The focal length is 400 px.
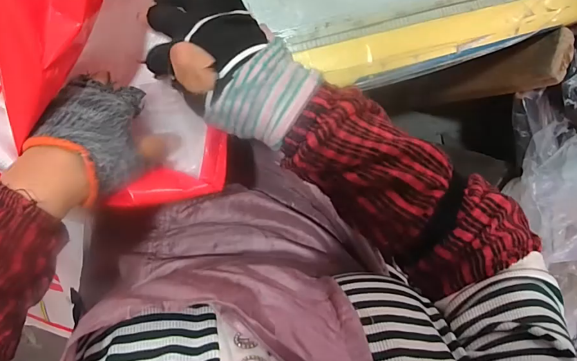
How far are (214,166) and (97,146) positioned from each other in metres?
0.10

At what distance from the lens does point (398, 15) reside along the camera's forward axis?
38.9cm

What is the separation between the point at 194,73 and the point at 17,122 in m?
0.14

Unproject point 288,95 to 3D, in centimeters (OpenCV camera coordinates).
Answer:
(0.0, -5.8, 27.1)

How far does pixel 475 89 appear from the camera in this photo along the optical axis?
0.64m

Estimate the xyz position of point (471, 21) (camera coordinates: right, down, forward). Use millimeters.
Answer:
(218, -163, 390)

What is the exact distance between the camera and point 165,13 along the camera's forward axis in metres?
0.28

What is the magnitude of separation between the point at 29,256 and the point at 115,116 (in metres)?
0.12

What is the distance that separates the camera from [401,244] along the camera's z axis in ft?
0.94

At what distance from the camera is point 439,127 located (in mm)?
1136

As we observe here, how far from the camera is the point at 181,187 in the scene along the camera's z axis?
0.30 meters

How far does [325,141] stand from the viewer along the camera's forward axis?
26.6 cm

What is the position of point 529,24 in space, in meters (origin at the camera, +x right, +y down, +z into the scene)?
(0.306, -0.162, 0.390)

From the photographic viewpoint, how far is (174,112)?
1.151 ft

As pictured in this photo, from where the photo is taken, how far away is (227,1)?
0.961 ft
